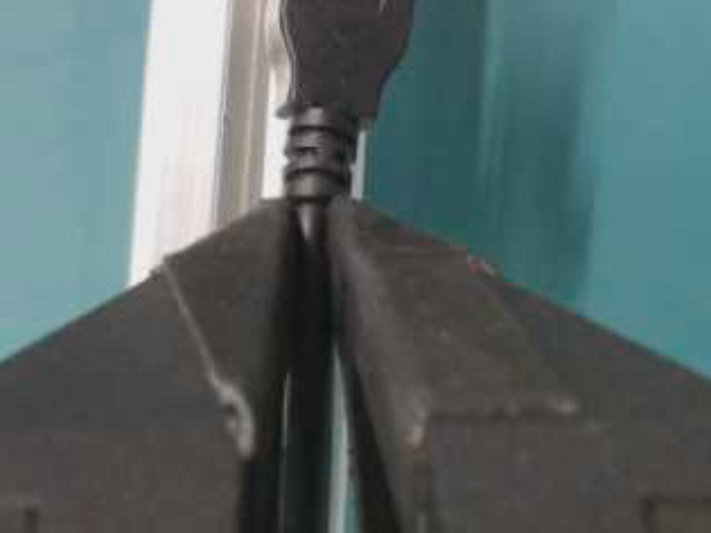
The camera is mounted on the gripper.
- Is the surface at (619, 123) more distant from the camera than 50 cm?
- No
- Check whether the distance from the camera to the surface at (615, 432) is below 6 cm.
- No
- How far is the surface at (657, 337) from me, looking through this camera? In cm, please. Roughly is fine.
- Around 22 cm
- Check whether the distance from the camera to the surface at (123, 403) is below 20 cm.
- Yes
